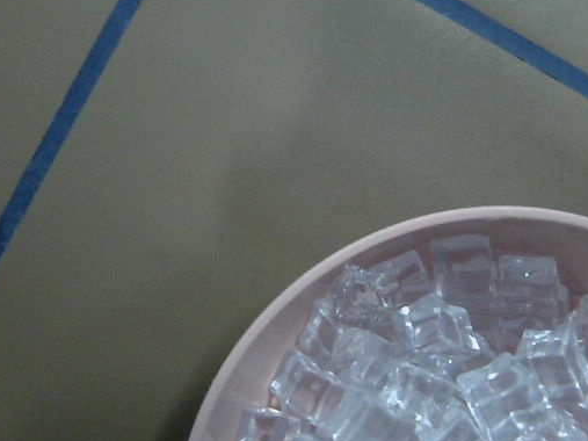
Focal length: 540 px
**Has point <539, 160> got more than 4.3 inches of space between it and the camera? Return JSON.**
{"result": true}

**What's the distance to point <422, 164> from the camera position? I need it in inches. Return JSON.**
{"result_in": 10.2}

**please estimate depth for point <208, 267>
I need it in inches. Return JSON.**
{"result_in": 10.4}

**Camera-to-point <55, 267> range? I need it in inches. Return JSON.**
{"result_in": 10.5}

